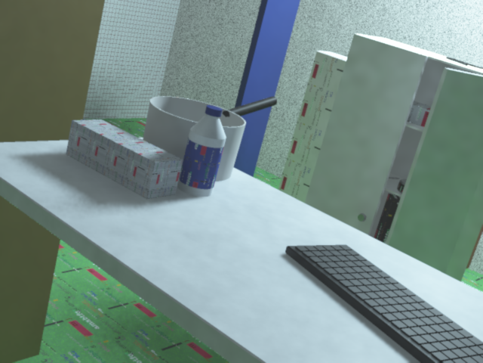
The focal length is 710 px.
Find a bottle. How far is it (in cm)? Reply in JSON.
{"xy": [203, 154], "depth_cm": 127.4}
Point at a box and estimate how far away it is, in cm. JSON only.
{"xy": [124, 158], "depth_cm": 124.2}
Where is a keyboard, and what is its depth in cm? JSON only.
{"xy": [389, 305], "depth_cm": 101.6}
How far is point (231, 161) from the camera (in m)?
1.424
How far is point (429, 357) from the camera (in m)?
0.898
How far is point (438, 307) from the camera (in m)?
1.091
